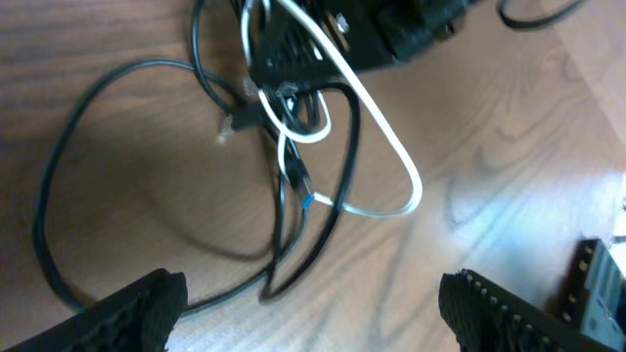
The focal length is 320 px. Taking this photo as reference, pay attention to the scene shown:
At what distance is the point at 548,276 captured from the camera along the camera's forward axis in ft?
1.238

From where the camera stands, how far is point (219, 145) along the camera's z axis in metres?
0.215

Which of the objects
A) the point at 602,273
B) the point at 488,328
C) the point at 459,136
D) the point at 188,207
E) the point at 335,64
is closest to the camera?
the point at 488,328

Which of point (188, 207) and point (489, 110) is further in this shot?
point (489, 110)

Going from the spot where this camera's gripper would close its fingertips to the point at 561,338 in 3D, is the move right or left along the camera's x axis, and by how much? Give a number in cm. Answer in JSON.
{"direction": "right", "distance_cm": 4.8}

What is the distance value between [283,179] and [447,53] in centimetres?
29.9

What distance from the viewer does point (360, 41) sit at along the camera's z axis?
0.406 feet

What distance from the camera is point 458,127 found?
365 millimetres

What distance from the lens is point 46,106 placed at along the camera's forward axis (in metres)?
0.171

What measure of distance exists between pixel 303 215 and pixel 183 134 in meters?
0.099

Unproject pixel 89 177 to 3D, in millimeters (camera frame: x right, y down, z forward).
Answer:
(-123, 1, 172)

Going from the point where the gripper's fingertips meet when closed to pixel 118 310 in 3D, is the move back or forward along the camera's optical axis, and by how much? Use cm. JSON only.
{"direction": "back", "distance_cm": 2.8}

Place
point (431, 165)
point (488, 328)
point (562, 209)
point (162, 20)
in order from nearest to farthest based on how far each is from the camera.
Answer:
point (488, 328), point (162, 20), point (431, 165), point (562, 209)

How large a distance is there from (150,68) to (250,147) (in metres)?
0.082

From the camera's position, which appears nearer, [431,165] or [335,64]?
[335,64]

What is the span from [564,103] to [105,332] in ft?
2.331

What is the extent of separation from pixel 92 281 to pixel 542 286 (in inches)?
17.19

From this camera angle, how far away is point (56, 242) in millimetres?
158

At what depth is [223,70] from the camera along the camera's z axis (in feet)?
0.760

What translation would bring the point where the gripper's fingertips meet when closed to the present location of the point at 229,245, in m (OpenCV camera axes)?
(-0.053, 0.010, 0.105)

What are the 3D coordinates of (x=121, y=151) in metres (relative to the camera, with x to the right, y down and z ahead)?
(-0.113, -0.015, 0.184)

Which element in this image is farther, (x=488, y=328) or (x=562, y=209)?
(x=562, y=209)

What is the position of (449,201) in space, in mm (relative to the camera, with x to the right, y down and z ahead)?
(136, 26, 321)

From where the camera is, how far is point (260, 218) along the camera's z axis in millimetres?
216

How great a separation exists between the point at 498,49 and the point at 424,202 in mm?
328

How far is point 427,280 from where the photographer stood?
0.278 m

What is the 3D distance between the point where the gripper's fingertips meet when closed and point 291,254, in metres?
0.128
